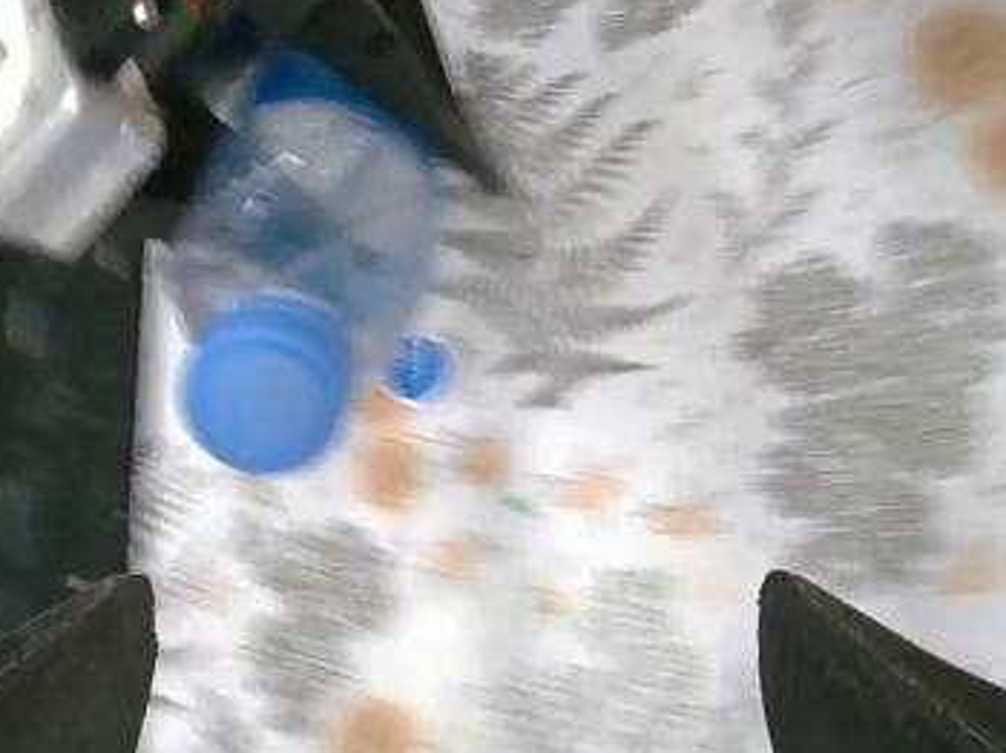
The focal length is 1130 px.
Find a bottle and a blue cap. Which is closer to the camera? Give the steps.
Bottle: at (306, 237), depth ≈ 29.0 cm
Blue cap: at (268, 386), depth ≈ 21.5 cm
Comparison: 21.5 < 29.0
Answer: blue cap
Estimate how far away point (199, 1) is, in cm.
25.9
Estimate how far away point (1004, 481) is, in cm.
36.4
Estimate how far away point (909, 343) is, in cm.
38.2
